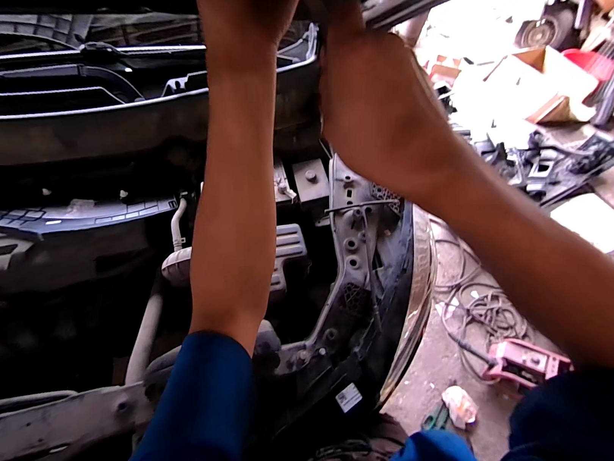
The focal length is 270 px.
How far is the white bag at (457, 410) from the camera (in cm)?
129.6
